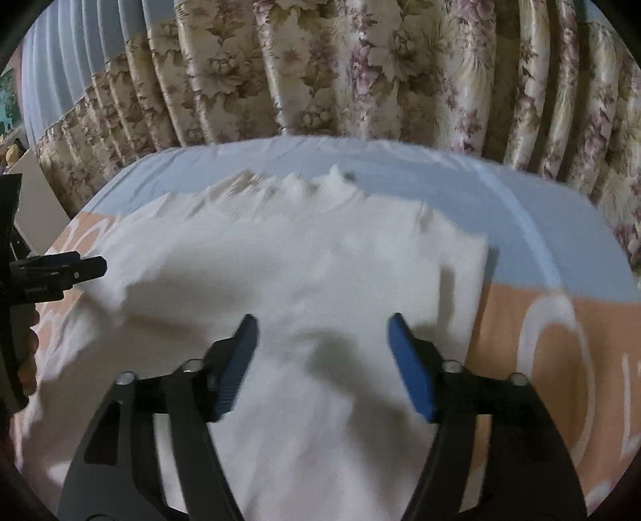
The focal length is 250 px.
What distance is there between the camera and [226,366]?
7.2 centimetres

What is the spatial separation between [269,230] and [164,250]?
4.65 inches

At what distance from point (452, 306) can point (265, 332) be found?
12.4cm

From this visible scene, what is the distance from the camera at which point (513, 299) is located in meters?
0.15

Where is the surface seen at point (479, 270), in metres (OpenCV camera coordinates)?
(0.117, 0.011, 0.156)

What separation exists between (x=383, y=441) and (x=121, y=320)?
228 millimetres

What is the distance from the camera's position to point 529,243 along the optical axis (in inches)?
7.09

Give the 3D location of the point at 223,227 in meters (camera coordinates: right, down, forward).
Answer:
(-0.098, -0.029, 0.236)

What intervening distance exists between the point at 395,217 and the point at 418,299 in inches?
3.25

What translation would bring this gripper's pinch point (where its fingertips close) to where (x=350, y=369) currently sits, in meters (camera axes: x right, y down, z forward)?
(0.016, 0.028, 0.001)

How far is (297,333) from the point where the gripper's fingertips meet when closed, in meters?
0.03

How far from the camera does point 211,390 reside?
6.2 cm

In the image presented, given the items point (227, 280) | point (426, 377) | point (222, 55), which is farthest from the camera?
point (222, 55)

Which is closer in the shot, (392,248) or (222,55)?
(392,248)

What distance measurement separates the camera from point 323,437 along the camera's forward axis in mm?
105

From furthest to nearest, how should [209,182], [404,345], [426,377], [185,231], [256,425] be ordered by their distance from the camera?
[209,182], [185,231], [256,425], [404,345], [426,377]

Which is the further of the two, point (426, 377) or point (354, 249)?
point (354, 249)

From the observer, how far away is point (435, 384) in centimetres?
6.4

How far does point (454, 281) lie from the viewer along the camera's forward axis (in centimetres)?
15.7

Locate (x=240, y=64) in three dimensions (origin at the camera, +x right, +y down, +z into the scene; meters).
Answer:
(-0.216, -0.516, 0.492)

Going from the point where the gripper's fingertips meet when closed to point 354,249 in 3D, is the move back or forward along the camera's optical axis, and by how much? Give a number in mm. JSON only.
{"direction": "forward", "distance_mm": 64}

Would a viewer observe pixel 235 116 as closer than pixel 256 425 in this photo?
No

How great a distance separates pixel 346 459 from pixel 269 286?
0.13 metres

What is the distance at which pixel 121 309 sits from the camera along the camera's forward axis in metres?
0.17

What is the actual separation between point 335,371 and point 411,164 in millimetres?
269

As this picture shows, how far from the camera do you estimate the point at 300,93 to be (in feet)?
1.67

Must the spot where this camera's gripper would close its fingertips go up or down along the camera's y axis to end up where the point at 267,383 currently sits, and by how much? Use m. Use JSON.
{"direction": "down", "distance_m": 0.039}
